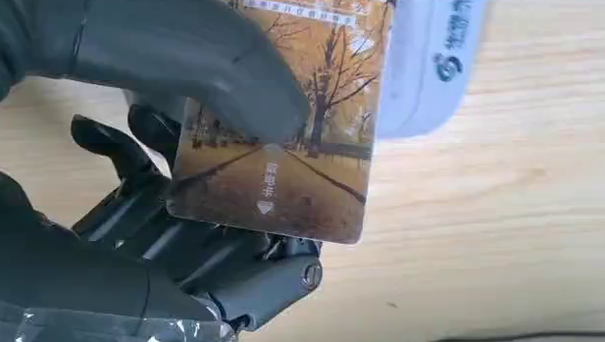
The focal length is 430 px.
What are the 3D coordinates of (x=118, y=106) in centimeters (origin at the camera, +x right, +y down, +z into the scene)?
(-8.8, -3.1, 19.9)

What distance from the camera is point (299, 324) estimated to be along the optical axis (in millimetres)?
314

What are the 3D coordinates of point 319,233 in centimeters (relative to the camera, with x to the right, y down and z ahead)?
(0.5, 1.8, 12.3)

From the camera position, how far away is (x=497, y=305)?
0.309 meters

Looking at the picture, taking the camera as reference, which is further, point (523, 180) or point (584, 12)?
point (523, 180)

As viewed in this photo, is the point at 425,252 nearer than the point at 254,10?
No

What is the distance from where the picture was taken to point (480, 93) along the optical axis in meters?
0.192

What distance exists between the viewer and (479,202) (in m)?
0.237

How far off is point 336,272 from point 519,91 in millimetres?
149

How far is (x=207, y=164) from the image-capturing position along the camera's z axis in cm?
11.9

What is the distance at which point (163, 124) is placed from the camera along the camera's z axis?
0.473 feet

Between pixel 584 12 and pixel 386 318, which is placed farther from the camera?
pixel 386 318

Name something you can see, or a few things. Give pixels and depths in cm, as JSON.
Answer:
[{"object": "card", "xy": [322, 189], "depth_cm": 12.3}, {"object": "sensor", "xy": [437, 36], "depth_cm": 16.6}]

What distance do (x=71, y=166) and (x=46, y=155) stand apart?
0.013 metres

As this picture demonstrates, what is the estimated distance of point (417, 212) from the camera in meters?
0.241

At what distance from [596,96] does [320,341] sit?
9.75 inches

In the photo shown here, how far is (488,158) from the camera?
0.216 meters

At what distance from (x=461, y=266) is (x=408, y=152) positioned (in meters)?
0.106
